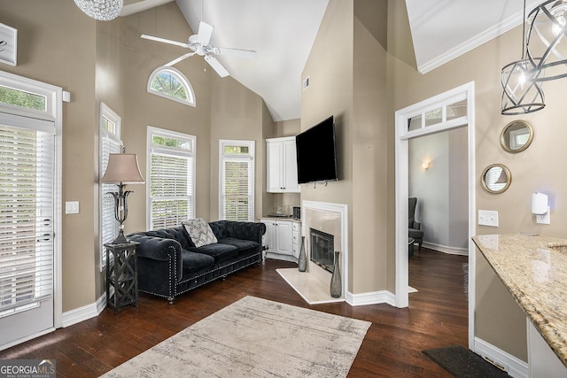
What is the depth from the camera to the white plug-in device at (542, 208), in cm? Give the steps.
Opposite edges: (540, 192), (540, 224)
True span across the line of sight ≈ 21.6 cm
Apparent span = 224 − 192 = 32 px
Focal length ≈ 290 px
Depth = focal length × true span ÷ apparent span = 290 × 21.6 ÷ 32 = 195.8 cm
